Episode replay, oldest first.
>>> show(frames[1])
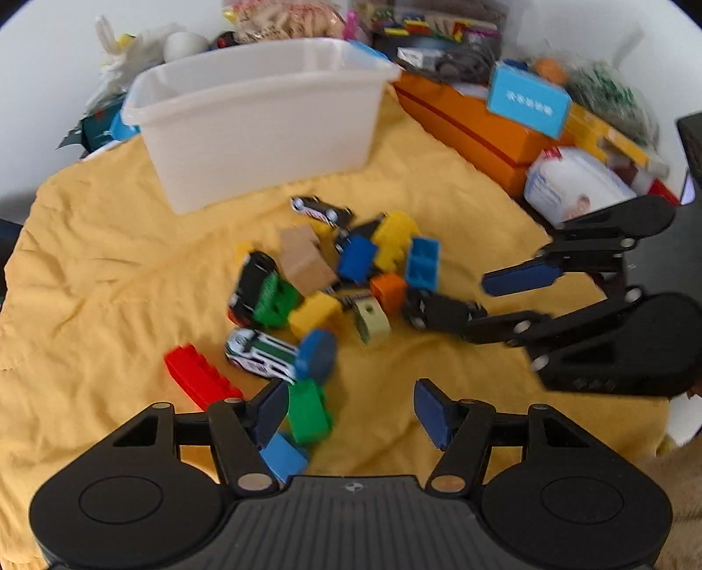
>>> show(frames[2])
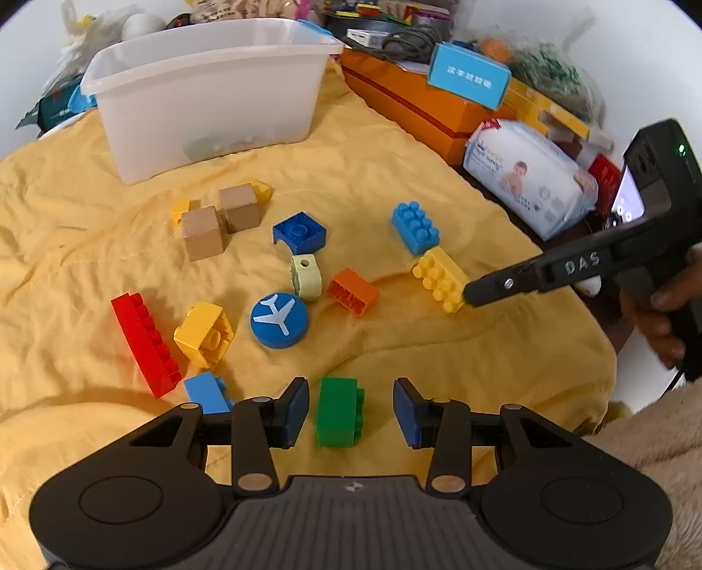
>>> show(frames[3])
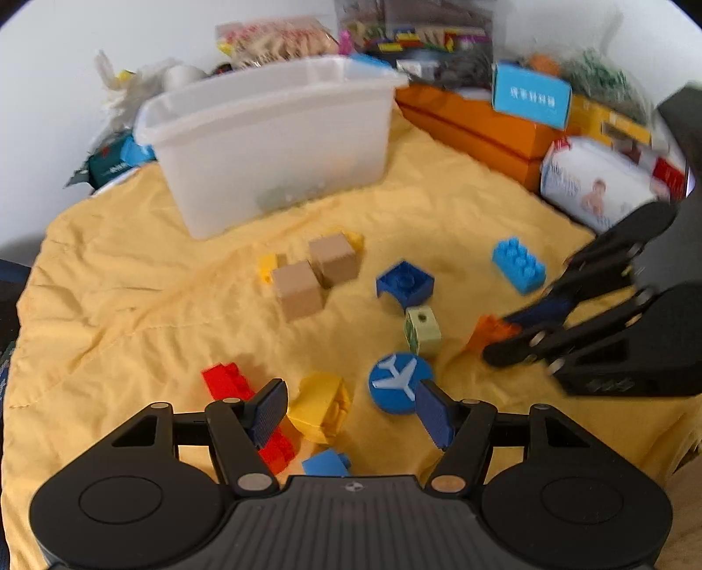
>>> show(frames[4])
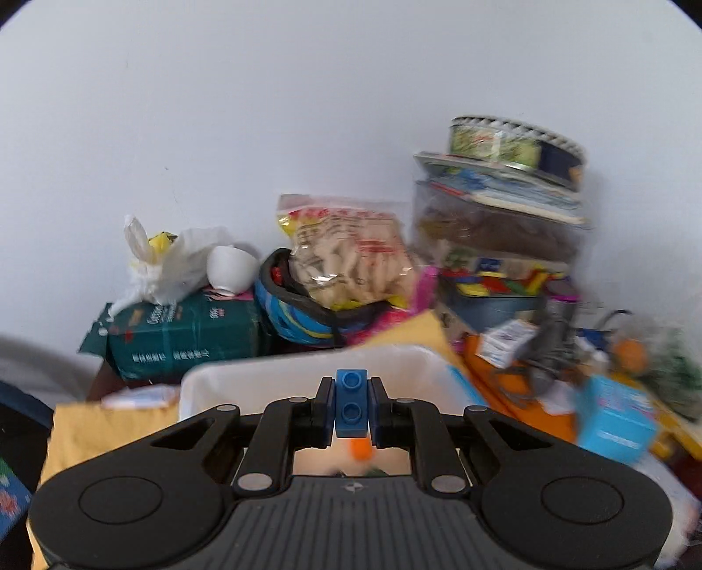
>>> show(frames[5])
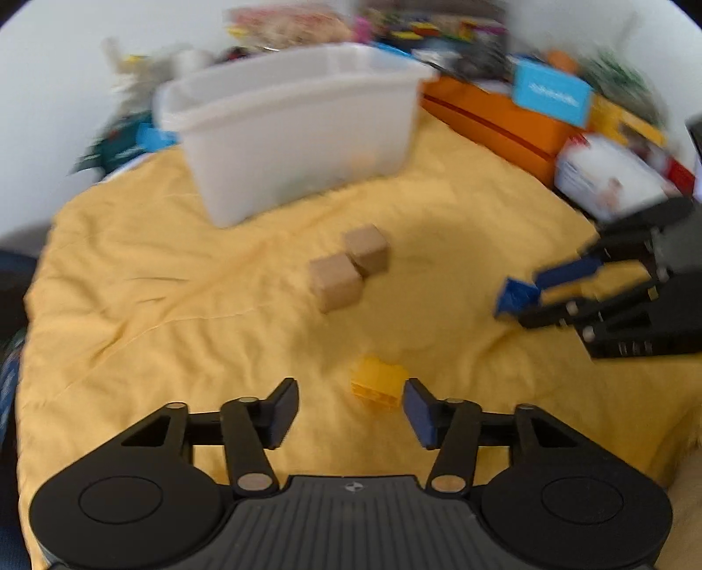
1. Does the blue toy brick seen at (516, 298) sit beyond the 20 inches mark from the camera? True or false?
False
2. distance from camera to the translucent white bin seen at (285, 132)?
Its depth is about 10.1 inches.
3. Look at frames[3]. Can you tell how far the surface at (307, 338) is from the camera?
Approximately 8.8 inches.
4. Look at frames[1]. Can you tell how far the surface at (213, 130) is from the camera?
Around 9.5 inches.
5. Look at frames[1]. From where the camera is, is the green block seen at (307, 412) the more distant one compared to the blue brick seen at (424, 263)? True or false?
False
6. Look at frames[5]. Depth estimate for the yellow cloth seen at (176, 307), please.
Roughly 9.2 inches from the viewpoint.
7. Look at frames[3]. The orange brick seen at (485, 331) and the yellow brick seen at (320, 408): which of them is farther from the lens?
the orange brick
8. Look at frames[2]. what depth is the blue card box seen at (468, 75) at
It's roughly 12.0 inches from the lens.
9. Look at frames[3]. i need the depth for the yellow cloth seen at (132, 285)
I'd estimate 10.5 inches.
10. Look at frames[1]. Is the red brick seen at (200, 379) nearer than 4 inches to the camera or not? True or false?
False
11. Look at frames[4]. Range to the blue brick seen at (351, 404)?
Roughly 4.8 inches.
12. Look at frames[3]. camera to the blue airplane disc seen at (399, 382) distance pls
That's 7.3 inches.
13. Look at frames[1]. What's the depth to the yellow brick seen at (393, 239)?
9.9 inches, roughly.
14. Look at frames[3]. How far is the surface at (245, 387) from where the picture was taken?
The camera is 7.1 inches from the surface at (245, 387).
